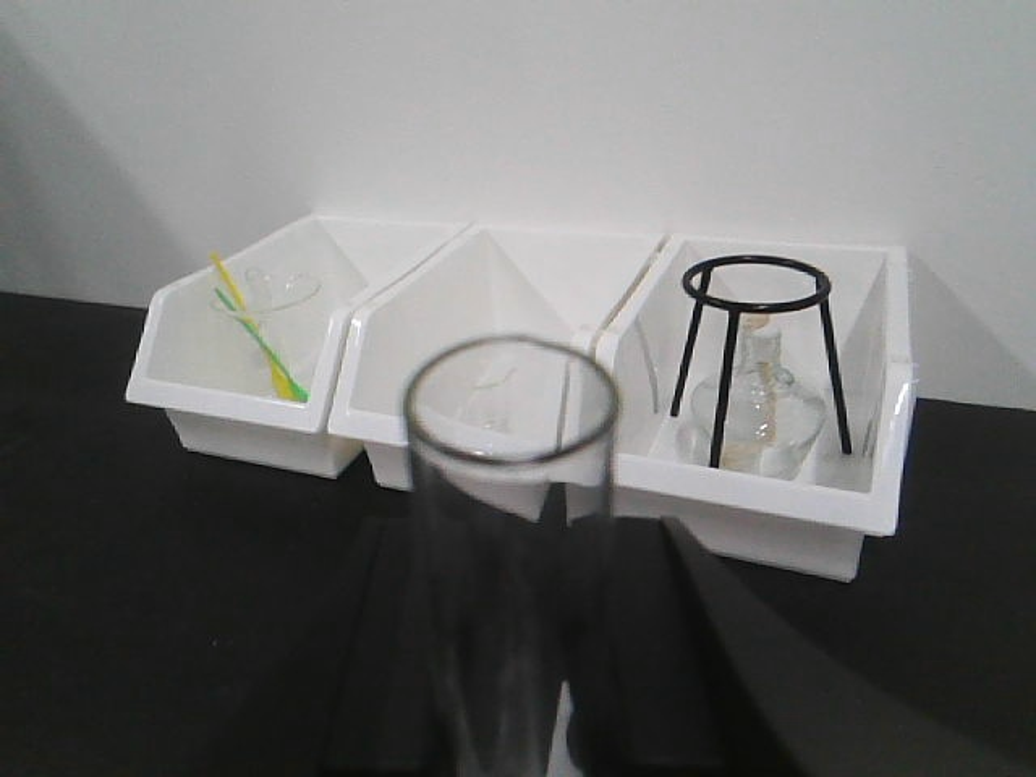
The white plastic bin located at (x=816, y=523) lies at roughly 0.403 m from the camera.
